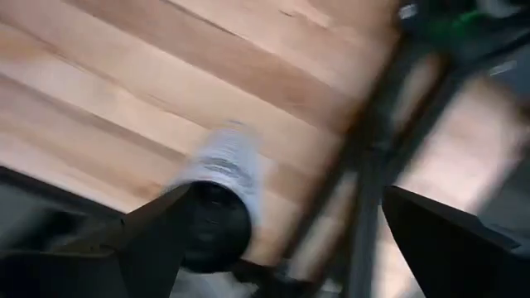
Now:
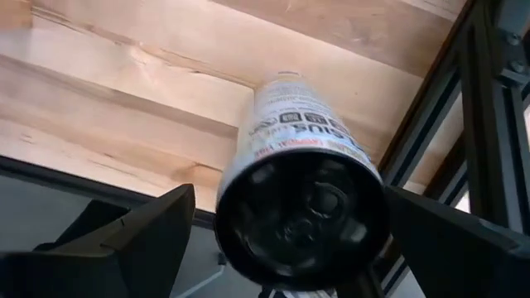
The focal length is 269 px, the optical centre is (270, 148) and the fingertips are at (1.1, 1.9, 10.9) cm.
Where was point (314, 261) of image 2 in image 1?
[212, 255]
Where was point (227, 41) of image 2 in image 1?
[194, 92]
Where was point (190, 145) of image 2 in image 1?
[148, 166]
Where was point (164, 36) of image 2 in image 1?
[144, 81]
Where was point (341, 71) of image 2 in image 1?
[279, 125]
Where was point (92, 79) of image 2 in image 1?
[82, 106]
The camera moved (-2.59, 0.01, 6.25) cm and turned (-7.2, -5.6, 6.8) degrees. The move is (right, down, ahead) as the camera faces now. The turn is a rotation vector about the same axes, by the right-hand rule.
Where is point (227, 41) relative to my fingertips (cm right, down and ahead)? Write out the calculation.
Match in image 1: (194, 92)
Lens distortion: small
With the camera's turn undone = (194, 92) rotated by (7.2, 5.6, -6.8) degrees = (212, 66)
Disparity in y = 66 − 41 = 25 px
Pixels from centre = 66 − 148 = -82 px
Depth = (focal length × move down − pixels from centre × move ahead) / disparity = (269 × 0.01 − (-82) × 6.25) / 25 = (2.69 − (-512.5)) / 25 = 515.19 / 25 = 20.6 cm
Right of the camera = (x − centre x) × depth / focal length = (227 − 270) × 20.6 / 269 = -3.3 cm
Down from the camera = (y − centre y) × depth / focal length = (41 − 148) × 20.6 / 269 = -8.2 cm
From the fingertips = (right, down, depth) − fingertips = (-3.3, -8.2, 20.6) − (1.1, 1.9, 10.9) = (-4.4, -10.1, 9.7) cm
Would the fingertips close on that exact spot? no
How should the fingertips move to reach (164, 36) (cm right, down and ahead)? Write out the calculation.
Match in image 1: (144, 81)
Lens distortion: small
With the camera's turn undone = (144, 81) rotated by (7.2, 5.6, -6.8) degrees = (162, 62)
Disparity in y = 62 − 36 = 26 px
Pixels from centre = 62 − 148 = -86 px
Depth = (focal length × move down − pixels from centre × move ahead) / disparity = (269 × 0.01 − (-86) × 6.25) / 26 = (2.69 − (-537.5)) / 26 = 540.19 / 26 = 20.8 cm
Right of the camera = (x − centre x) × depth / focal length = (164 − 270) × 20.8 / 269 = -8.2 cm
Down from the camera = (y − centre y) × depth / focal length = (36 − 148) × 20.8 / 269 = -8.7 cm
From the fingertips = (right, down, depth) − fingertips = (-8.2, -8.7, 20.8) − (1.1, 1.9, 10.9) = (-9.3, -10.6, 9.9) cm
Would the fingertips close on that exact spot? no
